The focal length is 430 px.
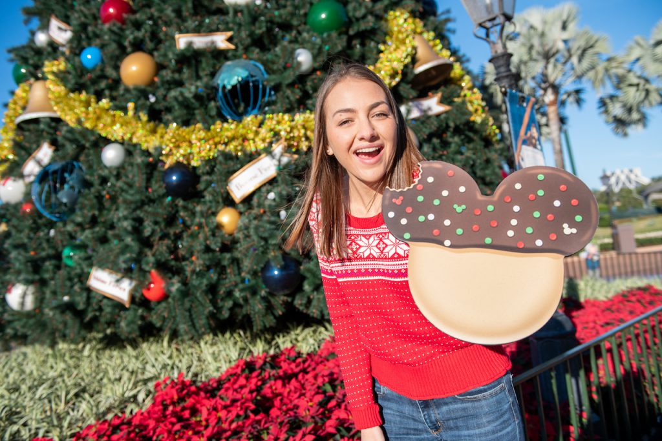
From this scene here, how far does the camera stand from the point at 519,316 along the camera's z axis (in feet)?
3.49

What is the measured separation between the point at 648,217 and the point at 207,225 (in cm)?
3621

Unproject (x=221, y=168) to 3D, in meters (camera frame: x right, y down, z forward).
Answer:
(-1.07, -0.50, 4.19)

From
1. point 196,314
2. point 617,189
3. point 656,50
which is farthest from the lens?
point 617,189

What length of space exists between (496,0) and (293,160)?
2.22 meters

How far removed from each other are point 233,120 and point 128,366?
2.66m

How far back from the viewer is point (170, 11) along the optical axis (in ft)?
14.5

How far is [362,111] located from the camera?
1.29 meters

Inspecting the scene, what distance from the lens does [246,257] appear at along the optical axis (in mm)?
3971

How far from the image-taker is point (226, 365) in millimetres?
4062

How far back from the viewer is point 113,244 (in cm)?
425

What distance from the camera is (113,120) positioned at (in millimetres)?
4477

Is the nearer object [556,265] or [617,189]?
[556,265]

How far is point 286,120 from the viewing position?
4055mm

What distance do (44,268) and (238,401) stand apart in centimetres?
365

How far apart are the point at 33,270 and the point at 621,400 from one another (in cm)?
599

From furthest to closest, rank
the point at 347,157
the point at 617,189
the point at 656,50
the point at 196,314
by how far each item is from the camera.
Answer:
1. the point at 617,189
2. the point at 656,50
3. the point at 196,314
4. the point at 347,157

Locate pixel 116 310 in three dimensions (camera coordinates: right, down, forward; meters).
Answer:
(-2.20, 0.92, 4.40)

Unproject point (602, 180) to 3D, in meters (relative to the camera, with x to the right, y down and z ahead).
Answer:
(13.57, -2.01, 21.50)

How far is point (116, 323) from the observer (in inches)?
181

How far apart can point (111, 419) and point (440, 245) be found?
319cm

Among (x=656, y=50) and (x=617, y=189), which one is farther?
(x=617, y=189)

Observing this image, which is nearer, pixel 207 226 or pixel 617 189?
pixel 207 226
